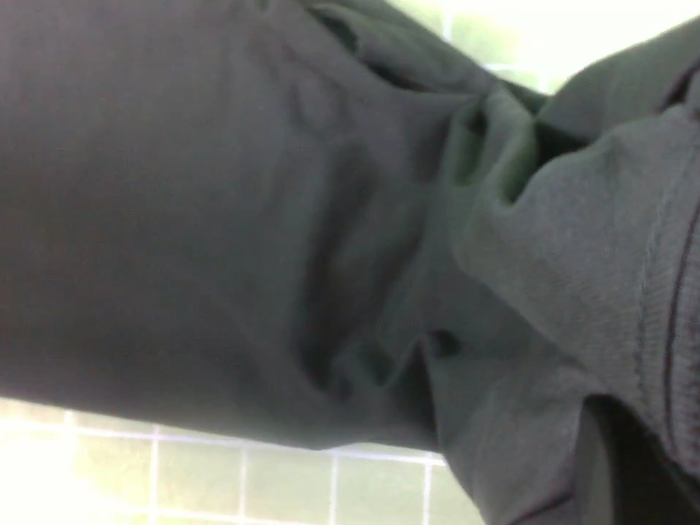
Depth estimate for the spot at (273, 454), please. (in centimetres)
34.4
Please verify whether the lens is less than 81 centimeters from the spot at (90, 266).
Yes.
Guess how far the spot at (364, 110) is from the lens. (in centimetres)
33.0
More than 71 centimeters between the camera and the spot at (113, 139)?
No.
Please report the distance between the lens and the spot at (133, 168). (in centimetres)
35.3
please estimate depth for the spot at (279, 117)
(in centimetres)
34.0
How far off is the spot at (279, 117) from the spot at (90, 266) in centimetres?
12.6
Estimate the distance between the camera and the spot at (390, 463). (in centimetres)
33.3
